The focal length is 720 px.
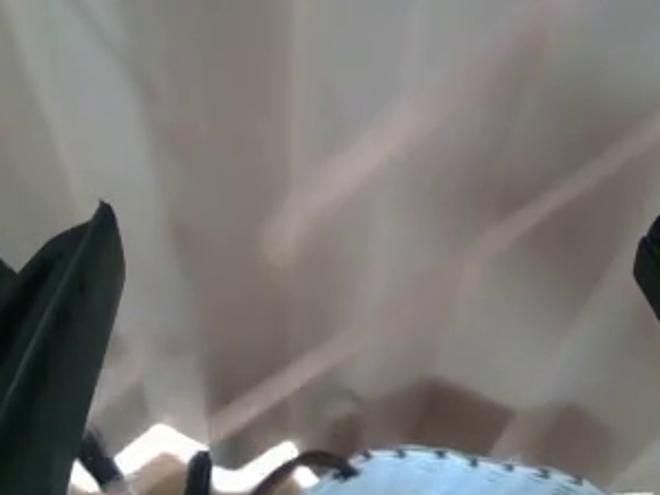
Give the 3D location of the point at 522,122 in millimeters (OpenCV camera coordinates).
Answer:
(126, -81, 470)

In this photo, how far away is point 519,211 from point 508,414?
15.93 inches

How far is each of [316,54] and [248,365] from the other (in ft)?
1.499

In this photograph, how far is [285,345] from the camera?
762 mm

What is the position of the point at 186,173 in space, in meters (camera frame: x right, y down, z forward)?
(-0.107, -0.055, 0.543)

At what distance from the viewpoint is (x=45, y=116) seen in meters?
0.515

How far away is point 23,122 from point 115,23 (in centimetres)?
13.9

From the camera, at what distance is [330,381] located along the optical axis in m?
0.817

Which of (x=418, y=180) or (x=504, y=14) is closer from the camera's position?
(x=504, y=14)

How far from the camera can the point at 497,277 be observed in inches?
24.39

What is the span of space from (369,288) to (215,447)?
0.518m

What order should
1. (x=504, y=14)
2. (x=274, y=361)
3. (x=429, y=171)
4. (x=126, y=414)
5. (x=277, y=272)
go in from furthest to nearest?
(x=126, y=414)
(x=274, y=361)
(x=277, y=272)
(x=429, y=171)
(x=504, y=14)

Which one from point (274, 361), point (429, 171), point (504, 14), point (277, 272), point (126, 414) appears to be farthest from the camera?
point (126, 414)

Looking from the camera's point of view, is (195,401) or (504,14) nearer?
(504,14)

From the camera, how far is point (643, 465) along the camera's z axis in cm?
99.5

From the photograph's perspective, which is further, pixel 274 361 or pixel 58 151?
pixel 274 361

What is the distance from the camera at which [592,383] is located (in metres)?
0.783

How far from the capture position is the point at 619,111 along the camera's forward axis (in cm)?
45.5

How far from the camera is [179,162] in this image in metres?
0.532

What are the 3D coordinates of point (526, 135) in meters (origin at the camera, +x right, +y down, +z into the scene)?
(0.132, -0.074, 0.480)

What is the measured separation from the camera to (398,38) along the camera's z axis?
427 mm

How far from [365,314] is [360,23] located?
32.4 centimetres

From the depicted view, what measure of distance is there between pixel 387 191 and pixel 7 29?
276 mm
